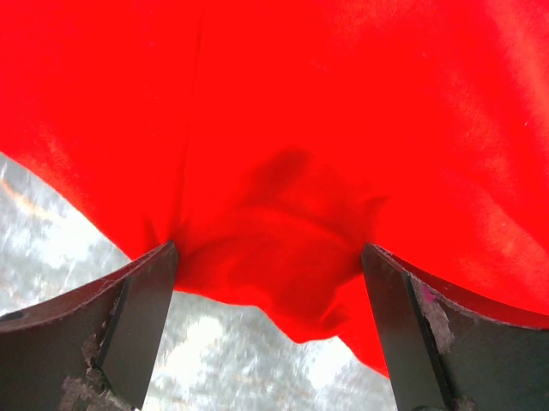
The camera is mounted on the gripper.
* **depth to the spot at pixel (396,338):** 11 cm
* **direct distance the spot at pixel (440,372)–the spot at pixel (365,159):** 10 cm
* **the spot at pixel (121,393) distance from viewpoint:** 10 cm
